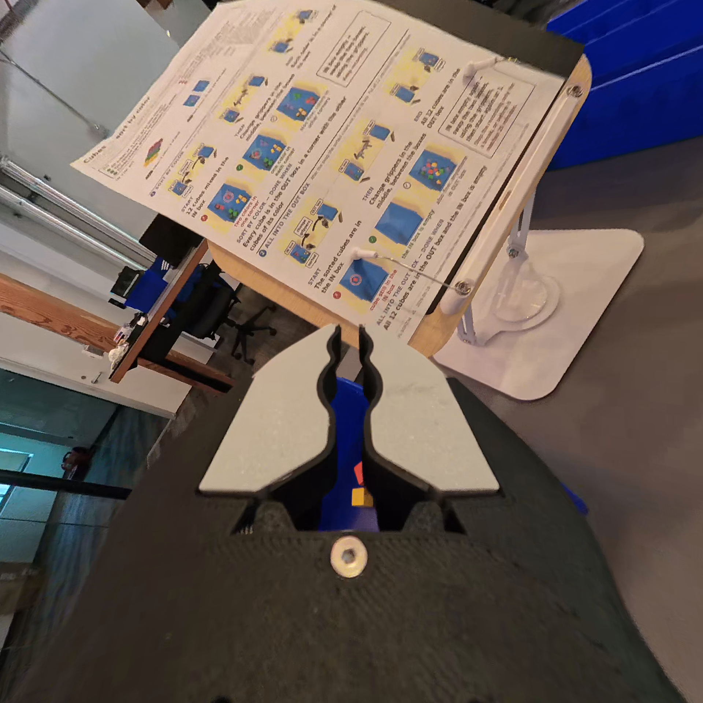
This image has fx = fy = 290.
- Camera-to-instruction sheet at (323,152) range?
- 264 millimeters
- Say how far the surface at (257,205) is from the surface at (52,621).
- 5175 millimeters
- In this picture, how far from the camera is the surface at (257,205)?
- 261 millimeters
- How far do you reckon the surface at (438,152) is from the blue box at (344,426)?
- 352 millimeters
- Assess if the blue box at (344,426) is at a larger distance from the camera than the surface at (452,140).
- yes
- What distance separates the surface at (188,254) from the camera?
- 1526 millimeters
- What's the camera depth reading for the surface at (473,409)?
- 83 millimeters
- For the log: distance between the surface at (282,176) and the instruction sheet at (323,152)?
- 43 millimeters
